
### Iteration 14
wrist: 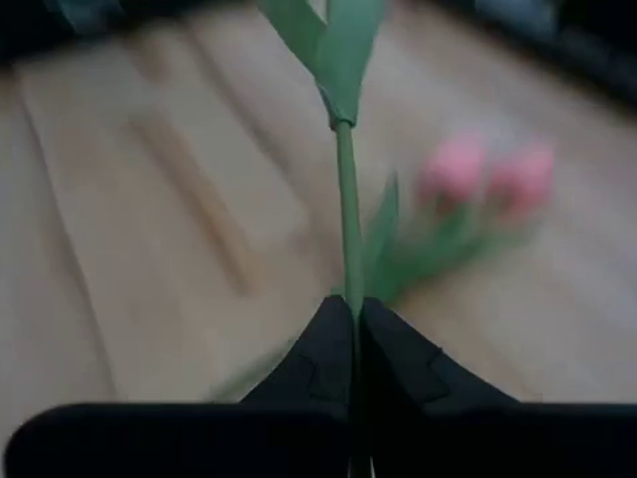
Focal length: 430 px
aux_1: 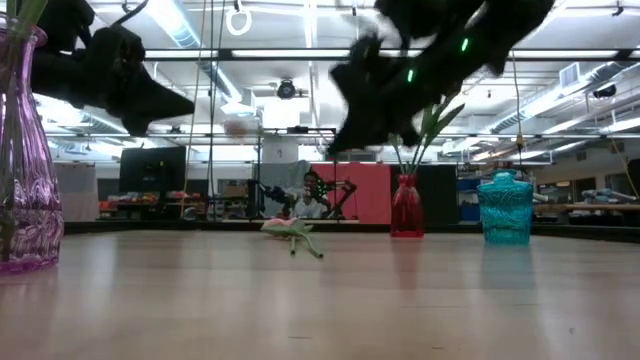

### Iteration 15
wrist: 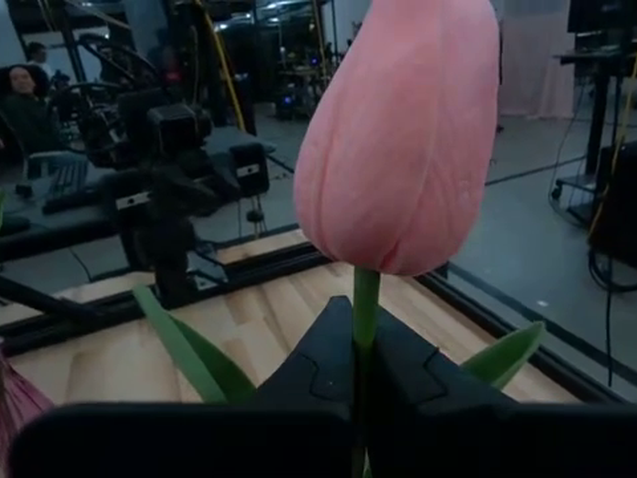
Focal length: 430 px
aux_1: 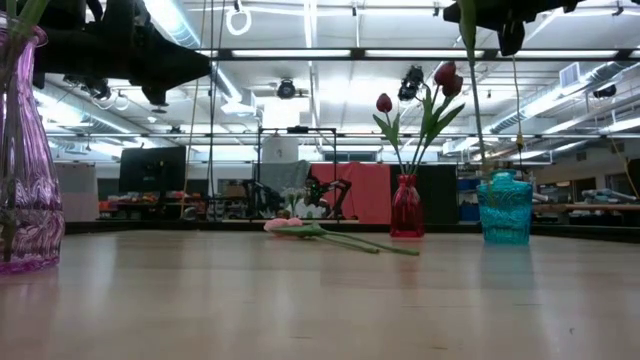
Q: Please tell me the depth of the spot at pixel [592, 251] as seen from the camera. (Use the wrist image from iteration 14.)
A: 0.246 m
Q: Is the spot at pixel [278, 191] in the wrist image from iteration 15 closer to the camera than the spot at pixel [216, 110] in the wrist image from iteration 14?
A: No
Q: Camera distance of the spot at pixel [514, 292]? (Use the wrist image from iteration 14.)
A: 0.230 m
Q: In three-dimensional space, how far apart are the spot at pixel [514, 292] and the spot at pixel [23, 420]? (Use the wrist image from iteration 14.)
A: 0.248 m
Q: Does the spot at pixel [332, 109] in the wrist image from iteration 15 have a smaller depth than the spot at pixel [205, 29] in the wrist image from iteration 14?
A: Yes
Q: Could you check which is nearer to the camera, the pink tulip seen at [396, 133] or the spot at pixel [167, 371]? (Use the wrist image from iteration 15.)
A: The pink tulip seen at [396, 133]
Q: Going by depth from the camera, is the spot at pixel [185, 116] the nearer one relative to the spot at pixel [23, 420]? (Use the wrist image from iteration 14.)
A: No
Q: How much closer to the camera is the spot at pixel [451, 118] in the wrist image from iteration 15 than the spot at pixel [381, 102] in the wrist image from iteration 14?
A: 0.258 m
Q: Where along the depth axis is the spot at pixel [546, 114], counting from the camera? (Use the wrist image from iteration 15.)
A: 5.056 m
